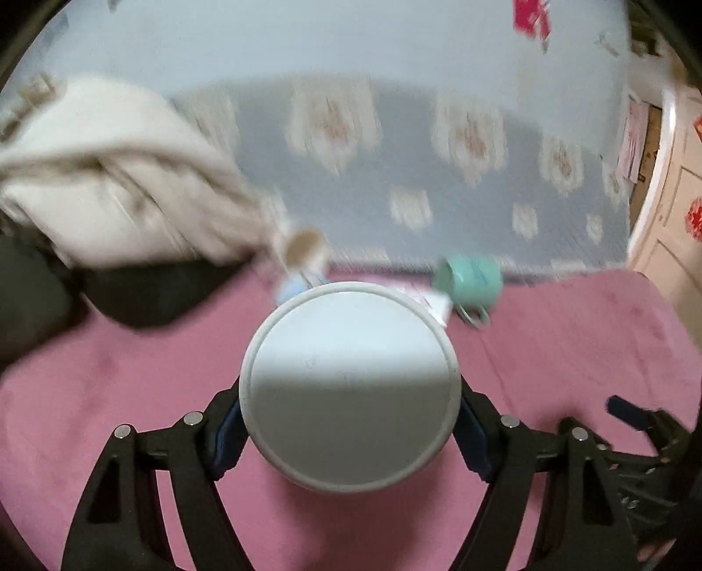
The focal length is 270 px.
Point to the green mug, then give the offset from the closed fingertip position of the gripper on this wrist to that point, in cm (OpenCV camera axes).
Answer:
(472, 277), offset (18.4, -5.9, 24.4)

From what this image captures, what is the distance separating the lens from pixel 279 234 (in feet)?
1.278

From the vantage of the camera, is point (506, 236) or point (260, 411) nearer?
point (260, 411)

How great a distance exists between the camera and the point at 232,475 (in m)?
0.176

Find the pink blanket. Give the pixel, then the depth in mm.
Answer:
(131, 374), 233 mm

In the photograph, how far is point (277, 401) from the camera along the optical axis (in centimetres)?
8.1

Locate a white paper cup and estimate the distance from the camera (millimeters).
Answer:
(349, 386), 84 millimeters

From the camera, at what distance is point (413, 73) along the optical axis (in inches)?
17.30

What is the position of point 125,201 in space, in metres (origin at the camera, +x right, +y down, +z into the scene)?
(-0.272, -0.112, 0.229)

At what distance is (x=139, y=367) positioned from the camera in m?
0.243

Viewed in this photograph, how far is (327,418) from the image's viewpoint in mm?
79

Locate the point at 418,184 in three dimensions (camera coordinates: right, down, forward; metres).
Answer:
(0.140, -0.220, 0.503)

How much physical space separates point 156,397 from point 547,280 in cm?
75.5

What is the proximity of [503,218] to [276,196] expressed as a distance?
0.495 m

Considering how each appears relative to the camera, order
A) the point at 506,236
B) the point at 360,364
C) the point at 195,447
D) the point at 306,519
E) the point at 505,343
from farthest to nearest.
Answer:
the point at 506,236 → the point at 505,343 → the point at 306,519 → the point at 360,364 → the point at 195,447

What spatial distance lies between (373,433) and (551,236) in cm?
70.8

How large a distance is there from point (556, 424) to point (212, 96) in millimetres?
823

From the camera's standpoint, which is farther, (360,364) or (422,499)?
(422,499)

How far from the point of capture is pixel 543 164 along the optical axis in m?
0.476

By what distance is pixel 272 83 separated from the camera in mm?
408
